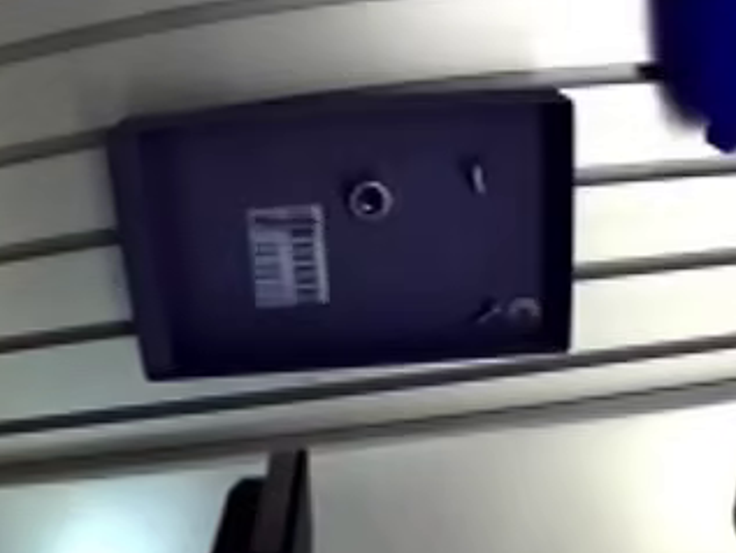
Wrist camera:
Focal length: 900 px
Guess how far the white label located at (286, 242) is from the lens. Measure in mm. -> The white label located at (286, 242) sits about 426 mm away.
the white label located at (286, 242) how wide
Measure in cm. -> 3.6 cm, roughly.
